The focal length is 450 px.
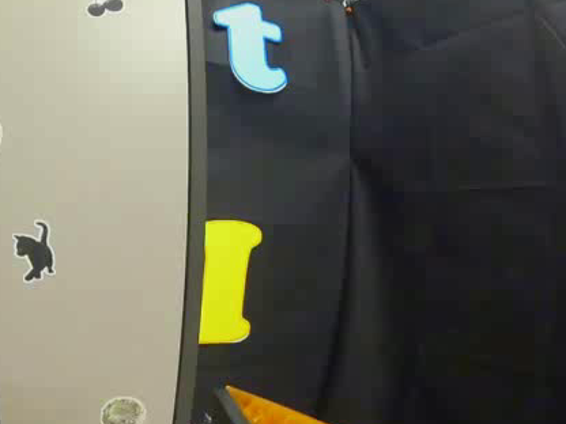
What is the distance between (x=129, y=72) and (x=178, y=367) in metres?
0.317

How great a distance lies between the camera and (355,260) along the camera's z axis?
105.1cm

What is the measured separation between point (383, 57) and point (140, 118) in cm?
84.7

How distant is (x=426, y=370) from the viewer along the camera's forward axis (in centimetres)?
83.1

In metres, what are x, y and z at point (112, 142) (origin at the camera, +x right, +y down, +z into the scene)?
(-0.147, -0.071, 0.354)

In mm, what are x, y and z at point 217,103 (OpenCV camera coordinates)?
(-154, -307, 1058)

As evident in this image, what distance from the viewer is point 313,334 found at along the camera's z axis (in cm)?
110.6

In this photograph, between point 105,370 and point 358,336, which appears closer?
point 105,370

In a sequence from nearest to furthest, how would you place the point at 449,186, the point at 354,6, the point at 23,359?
the point at 23,359 < the point at 449,186 < the point at 354,6

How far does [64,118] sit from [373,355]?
34.76 inches

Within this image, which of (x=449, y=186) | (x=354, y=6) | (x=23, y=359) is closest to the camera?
(x=23, y=359)

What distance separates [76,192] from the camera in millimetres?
340

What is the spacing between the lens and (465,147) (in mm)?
824

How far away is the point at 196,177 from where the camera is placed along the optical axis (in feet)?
1.258

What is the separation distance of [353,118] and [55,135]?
895 mm

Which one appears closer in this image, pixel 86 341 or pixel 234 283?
pixel 86 341

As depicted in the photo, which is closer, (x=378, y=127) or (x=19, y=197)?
(x=19, y=197)

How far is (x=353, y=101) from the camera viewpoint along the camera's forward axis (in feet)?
3.686

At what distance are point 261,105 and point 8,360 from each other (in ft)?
3.182

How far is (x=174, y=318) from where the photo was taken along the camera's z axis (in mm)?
376

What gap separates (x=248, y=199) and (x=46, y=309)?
0.790 meters

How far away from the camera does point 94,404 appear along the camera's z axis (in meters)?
0.345

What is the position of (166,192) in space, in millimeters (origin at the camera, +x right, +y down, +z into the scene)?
(-102, -20, 373)
